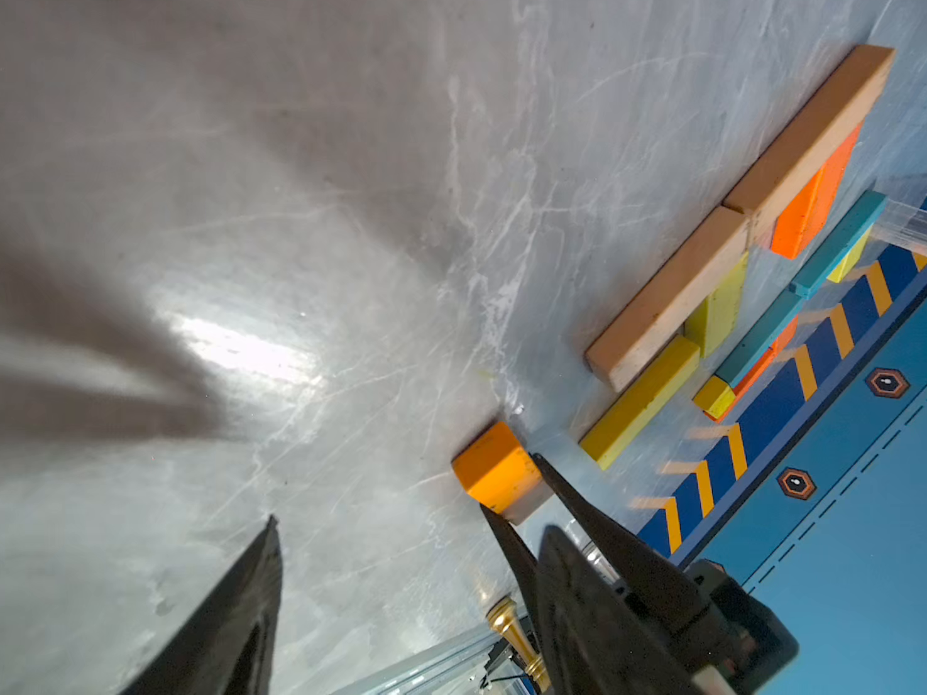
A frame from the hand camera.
lateral correction for the orange block at column 496, row 470 (mm) = right 35
